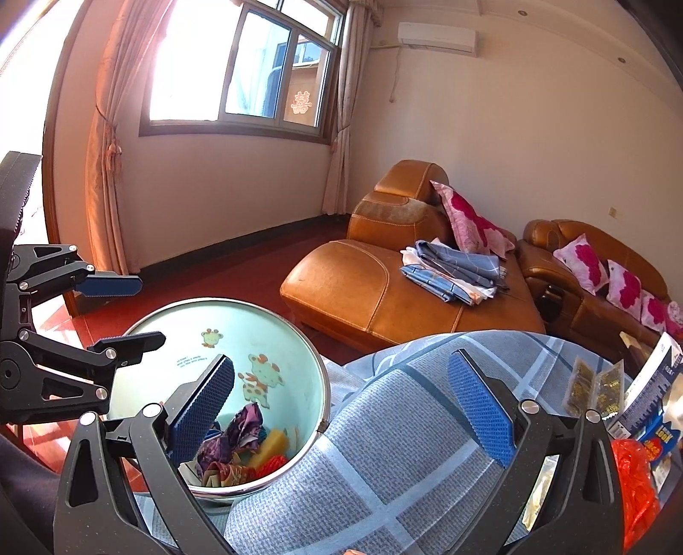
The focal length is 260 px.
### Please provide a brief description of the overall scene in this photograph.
The photograph shows a sunlit living room with brown leather seating, pink-and-white cushions and a window framed by curtains. In the foreground, black gripper jaws with blue pads are positioned near a round, pale green container and a surface covered with a blue checked cloth. Folded clothes rest on the nearer leather seat, and various packaged items lie at the right.

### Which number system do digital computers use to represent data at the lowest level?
The binary system

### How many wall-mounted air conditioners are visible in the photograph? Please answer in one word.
One

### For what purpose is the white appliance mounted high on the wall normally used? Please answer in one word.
Cooling

### What's the depth of the bin at (x=273, y=342) in this frame, in m? Use a full sentence.
From the look of it, the bin at (x=273, y=342) is 0.3 m from the camera.

